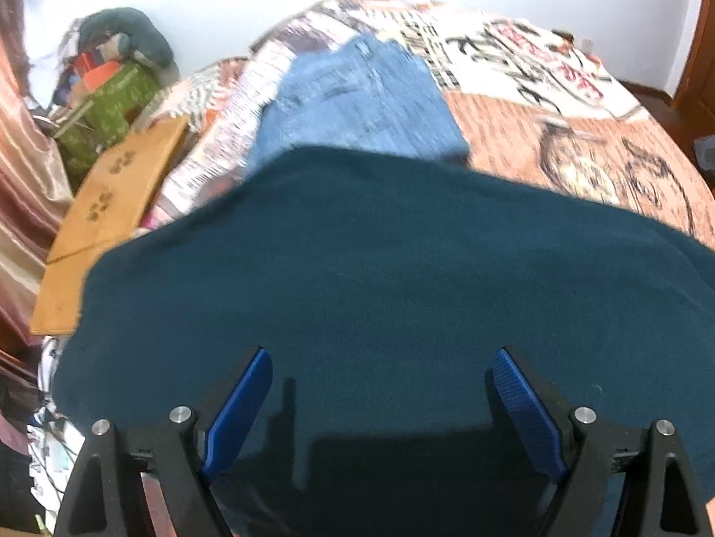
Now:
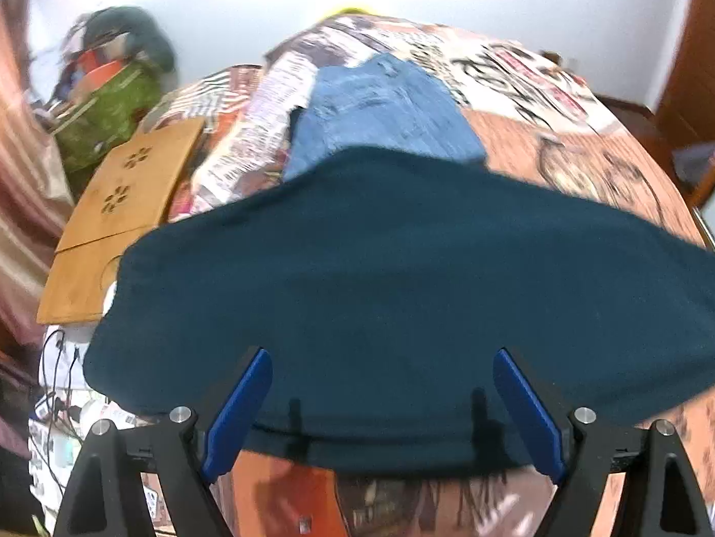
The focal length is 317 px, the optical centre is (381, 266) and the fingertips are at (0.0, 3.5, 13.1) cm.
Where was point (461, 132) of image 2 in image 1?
[435, 120]
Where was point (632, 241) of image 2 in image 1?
[654, 255]
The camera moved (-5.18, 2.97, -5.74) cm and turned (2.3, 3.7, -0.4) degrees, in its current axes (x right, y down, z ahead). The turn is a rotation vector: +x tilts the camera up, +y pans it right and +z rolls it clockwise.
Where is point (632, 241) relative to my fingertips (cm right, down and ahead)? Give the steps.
Same point in image 1: (654, 255)
Lens distortion: too large to triangulate
Depth by eye ≈ 21.3 cm
Right of the camera ≈ 22.2 cm
Down from the camera ≈ -2.2 cm
Offset = (right, down, depth) - fingertips = (22.2, -2.2, 21.3) - (0.0, 3.5, 13.1) = (22.2, -5.7, 8.2) cm
Would closing now pinch that exact spot? no
